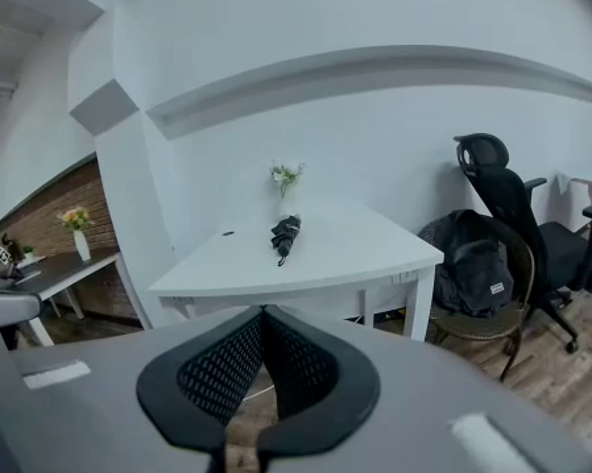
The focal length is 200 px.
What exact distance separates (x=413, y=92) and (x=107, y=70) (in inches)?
58.28

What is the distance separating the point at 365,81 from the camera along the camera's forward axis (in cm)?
78.3

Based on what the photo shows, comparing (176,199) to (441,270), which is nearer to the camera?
(441,270)

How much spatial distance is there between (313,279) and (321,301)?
0.751 m

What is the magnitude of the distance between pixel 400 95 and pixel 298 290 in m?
1.011

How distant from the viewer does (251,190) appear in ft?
3.164

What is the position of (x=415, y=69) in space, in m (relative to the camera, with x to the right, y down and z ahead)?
(0.652, -0.813, 0.749)

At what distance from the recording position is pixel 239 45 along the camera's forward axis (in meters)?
0.603

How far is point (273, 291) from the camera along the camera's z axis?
0.471m

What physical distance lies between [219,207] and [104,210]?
3.102 feet

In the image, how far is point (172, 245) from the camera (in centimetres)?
87.0

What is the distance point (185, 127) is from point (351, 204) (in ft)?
3.175

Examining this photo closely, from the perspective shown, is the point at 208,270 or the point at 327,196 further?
the point at 327,196

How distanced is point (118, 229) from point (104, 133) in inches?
22.05

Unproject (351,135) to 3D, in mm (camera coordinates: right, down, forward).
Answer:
(276, -473, 872)

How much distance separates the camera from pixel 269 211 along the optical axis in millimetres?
998

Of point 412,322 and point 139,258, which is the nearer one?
point 412,322

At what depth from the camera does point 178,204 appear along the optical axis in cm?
94.6

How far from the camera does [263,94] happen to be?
80.9 centimetres

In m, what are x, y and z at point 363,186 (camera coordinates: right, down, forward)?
(0.334, -0.238, 0.949)

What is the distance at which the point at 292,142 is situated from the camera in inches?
34.96
